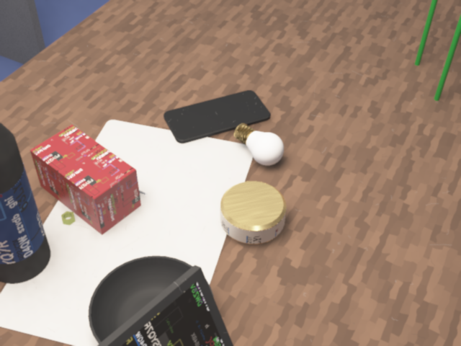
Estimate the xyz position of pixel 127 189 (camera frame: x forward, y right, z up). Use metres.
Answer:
(0.780, -0.132, -0.021)

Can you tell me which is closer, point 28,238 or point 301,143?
point 28,238

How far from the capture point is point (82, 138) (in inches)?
32.04

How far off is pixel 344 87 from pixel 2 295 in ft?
2.018

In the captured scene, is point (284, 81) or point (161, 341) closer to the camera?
point (161, 341)

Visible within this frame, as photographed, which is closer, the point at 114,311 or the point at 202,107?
the point at 114,311

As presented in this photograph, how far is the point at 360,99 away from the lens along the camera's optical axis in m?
0.996

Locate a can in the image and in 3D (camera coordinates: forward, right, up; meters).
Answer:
(253,212), at (0.773, 0.029, -0.050)

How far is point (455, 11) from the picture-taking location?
119.3cm

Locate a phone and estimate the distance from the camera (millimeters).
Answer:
(215, 116), 945 millimeters

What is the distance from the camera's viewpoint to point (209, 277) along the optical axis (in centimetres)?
74.5

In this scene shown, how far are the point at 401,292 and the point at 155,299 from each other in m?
0.365

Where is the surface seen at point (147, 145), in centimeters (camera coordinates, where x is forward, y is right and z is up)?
(90.9, -12.3, 4.1)

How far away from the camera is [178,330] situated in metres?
0.503

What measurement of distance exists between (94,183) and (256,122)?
294 millimetres

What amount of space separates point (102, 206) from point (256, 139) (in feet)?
0.780

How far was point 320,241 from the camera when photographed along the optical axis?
788 mm

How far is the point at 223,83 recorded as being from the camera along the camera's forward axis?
1019mm

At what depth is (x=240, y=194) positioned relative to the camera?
79.4cm
